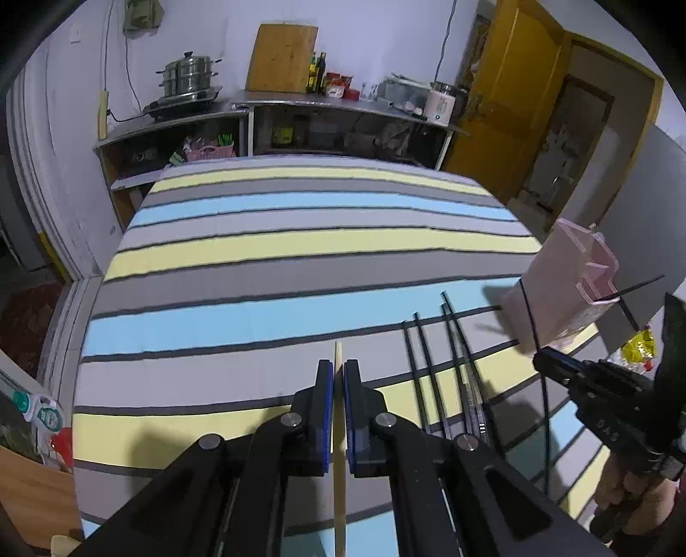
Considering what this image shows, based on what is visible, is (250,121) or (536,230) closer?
(250,121)

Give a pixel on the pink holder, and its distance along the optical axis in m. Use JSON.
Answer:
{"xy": [558, 283], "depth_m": 0.214}

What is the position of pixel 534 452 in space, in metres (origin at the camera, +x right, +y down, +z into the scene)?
(0.200, 0.158, 0.181)

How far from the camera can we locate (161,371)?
182mm

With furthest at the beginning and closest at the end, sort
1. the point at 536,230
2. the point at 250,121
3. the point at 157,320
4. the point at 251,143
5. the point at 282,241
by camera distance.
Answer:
the point at 536,230
the point at 251,143
the point at 250,121
the point at 282,241
the point at 157,320

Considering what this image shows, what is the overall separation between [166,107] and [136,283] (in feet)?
3.35

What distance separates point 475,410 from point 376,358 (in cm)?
11.0

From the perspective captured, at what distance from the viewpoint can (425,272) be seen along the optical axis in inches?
12.34

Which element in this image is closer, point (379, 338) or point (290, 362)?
point (290, 362)

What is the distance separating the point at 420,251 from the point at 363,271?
96 mm

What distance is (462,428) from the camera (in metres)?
0.20

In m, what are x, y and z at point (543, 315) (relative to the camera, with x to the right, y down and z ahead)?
(0.234, 0.018, 0.237)

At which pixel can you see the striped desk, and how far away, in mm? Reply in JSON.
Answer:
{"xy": [279, 266], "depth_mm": 280}

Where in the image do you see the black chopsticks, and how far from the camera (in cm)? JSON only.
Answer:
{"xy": [416, 378], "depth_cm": 22.3}

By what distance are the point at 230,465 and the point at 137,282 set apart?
0.26 meters

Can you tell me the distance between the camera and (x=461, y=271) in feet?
1.08

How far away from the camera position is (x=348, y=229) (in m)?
0.34

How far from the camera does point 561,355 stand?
0.16m

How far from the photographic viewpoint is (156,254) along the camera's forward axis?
10.23 inches

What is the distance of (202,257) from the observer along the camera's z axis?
0.884 feet

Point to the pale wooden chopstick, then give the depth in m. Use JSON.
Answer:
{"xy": [339, 471], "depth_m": 0.102}
